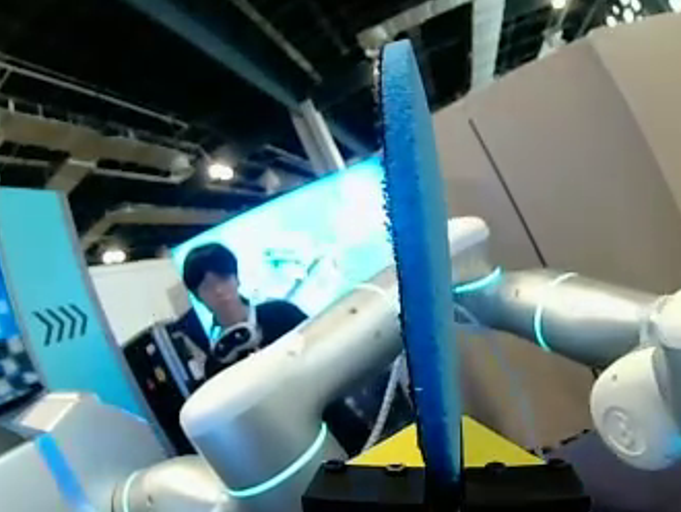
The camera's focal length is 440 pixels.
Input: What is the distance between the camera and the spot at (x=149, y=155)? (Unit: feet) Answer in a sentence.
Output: It's roughly 17.6 ft from the lens.
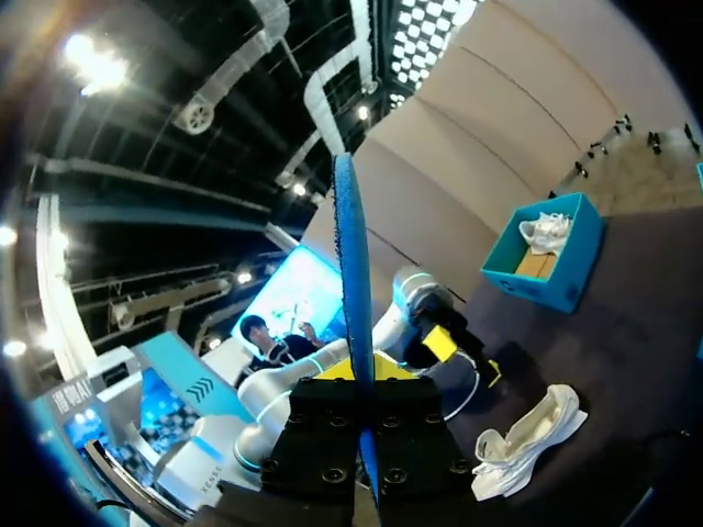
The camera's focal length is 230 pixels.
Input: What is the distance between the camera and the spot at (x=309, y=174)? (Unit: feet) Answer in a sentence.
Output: It's roughly 18.6 ft from the lens.
